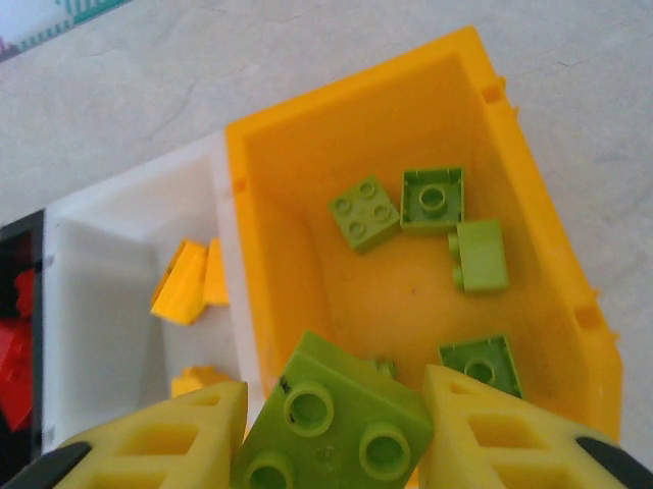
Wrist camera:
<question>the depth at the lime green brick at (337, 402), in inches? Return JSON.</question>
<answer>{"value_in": 3.0}</answer>
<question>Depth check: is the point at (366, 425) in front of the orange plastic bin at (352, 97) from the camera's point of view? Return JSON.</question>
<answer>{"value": true}</answer>
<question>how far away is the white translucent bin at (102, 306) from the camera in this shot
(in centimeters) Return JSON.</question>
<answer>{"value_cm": 22.7}</answer>
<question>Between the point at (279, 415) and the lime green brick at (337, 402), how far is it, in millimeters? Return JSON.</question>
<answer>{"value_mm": 12}</answer>
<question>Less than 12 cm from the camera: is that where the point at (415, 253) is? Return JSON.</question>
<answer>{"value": false}</answer>
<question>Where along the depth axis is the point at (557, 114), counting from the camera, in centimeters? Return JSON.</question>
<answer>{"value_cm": 21.8}</answer>
